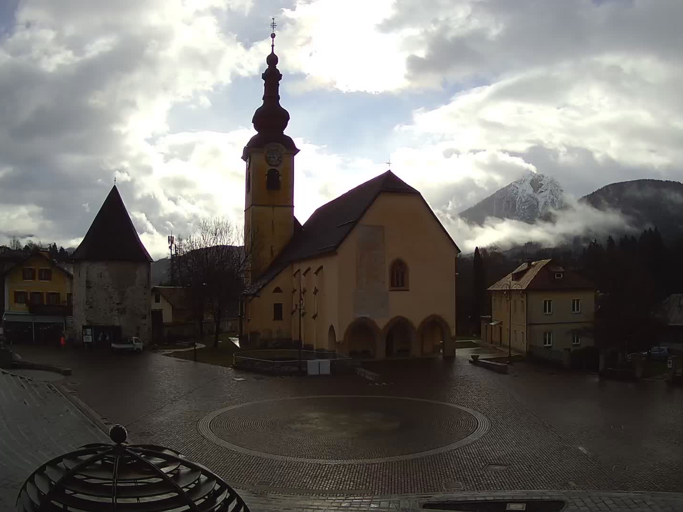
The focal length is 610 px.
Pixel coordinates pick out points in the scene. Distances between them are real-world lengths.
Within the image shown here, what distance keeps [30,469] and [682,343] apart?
162ft

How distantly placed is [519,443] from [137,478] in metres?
12.9

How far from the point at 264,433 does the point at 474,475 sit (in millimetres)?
7021

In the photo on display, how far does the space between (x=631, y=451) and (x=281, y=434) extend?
983 centimetres

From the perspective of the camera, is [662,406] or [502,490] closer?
[502,490]

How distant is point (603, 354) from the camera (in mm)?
31306

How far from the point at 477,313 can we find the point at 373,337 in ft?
104

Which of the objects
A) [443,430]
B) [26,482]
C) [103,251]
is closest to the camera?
[26,482]

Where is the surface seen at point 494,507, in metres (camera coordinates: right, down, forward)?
(3.02, 4.98, 11.99)

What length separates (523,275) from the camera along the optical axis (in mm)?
49343

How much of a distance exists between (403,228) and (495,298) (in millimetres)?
18971

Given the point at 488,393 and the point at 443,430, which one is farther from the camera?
the point at 488,393

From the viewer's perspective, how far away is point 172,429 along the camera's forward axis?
19.2m

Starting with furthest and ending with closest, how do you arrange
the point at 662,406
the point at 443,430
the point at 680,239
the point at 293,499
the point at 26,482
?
the point at 680,239
the point at 662,406
the point at 443,430
the point at 293,499
the point at 26,482

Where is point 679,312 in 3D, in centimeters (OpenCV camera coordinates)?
(3237, 538, 5721)

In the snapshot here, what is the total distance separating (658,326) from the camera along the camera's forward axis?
4383 centimetres

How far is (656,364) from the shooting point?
132ft

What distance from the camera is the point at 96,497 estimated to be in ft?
22.1

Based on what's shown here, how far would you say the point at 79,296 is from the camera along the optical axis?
150 ft

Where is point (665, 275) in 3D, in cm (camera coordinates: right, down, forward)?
(3618, 214, 6674)

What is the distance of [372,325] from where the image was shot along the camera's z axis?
3748 centimetres

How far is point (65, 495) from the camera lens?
6.86m

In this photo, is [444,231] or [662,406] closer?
[662,406]
